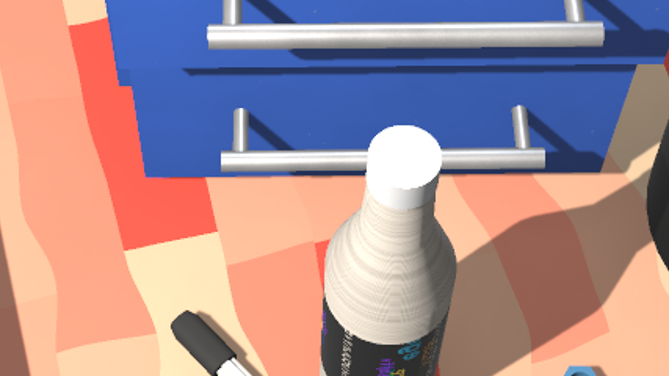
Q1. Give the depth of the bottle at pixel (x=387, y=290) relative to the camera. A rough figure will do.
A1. 66cm

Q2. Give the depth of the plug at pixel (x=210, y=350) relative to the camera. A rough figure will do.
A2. 80cm

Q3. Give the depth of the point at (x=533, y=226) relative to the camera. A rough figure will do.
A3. 86cm

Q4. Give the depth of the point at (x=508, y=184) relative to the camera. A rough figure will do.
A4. 87cm

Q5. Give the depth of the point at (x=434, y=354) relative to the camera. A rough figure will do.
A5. 74cm

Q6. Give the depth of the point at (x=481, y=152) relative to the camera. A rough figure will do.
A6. 78cm

